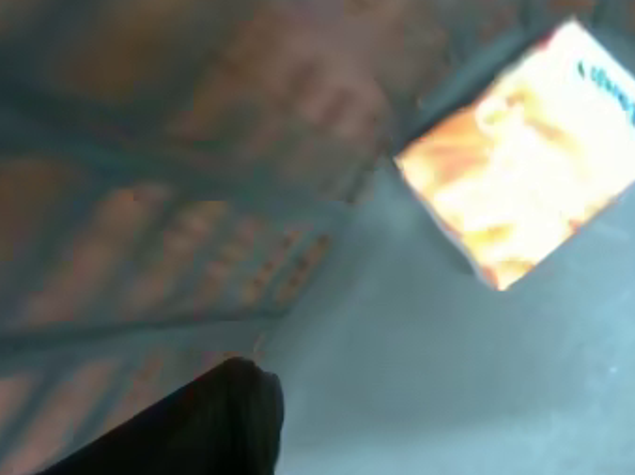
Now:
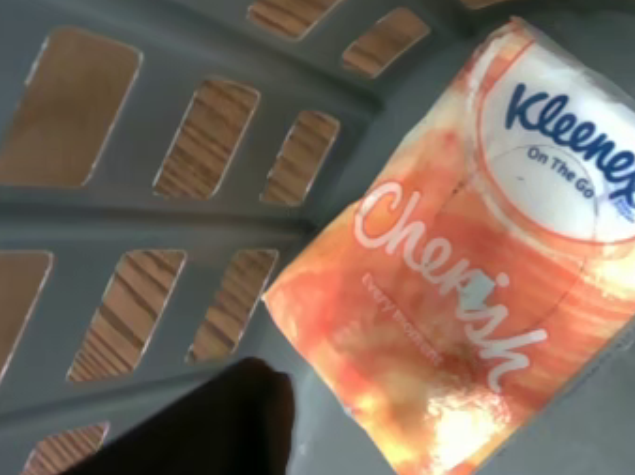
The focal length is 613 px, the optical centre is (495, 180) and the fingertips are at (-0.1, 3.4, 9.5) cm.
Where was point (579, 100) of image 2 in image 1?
[608, 68]
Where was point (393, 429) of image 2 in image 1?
[486, 243]
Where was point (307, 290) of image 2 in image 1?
[438, 155]
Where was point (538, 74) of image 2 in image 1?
[587, 49]
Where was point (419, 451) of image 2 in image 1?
[500, 257]
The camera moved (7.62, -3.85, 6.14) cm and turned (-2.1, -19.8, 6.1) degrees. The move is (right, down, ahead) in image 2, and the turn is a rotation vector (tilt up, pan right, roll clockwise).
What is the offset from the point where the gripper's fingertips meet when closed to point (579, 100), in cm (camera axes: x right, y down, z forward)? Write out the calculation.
In image 1: (608, 68)
Lens distortion: small
Without the rotation = (608, 68) rotated by (2.1, 19.8, -6.1) degrees = (837, 2)
Parallax in x = 837 − 579 = 258 px
Pixels from centre = 837 − 495 = 342 px
Depth = (focal length × move right − pixels from centre × move ahead) ÷ parallax = (613 × 7.62 − 342 × 6.14) ÷ 258 = (4671.06 − 2099.88) ÷ 258 = 2571.18 ÷ 258 = 10.0 cm
Right of the camera = (x − centre x) × depth ÷ focal length = (579 − 495) × 10.0 ÷ 613 = 1.4 cm
Down from the camera = (y − centre y) × depth ÷ focal length = (100 − 180) × 10.0 ÷ 613 = -1.3 cm
Offset = (right, down, depth) − fingertips = (1.4, -1.3, 10.0) − (-0.1, 3.4, 9.5) = (1.5, -4.7, 0.5) cm
Between the fingers? no
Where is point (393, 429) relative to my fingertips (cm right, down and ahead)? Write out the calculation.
In image 1: (486, 243)
Lens distortion: small
Without the rotation = (486, 243) rotated by (2.1, 19.8, -6.1) degrees = (711, 212)
Parallax in x = 711 − 393 = 318 px
Pixels from centre = 711 − 495 = 216 px
Depth = (focal length × move right − pixels from centre × move ahead) ÷ parallax = (613 × 7.62 − 216 × 6.14) ÷ 318 = (4671.06 − 1326.24) ÷ 318 = 3344.82 ÷ 318 = 10.5 cm
Right of the camera = (x − centre x) × depth ÷ focal length = (393 − 495) × 10.5 ÷ 613 = -1.7 cm
Down from the camera = (y − centre y) × depth ÷ focal length = (429 − 180) × 10.5 ÷ 613 = 4.3 cm
Offset = (right, down, depth) − fingertips = (-1.7, 4.3, 10.5) − (-0.1, 3.4, 9.5) = (-1.6, 0.9, 1.0) cm
Between the fingers? maybe
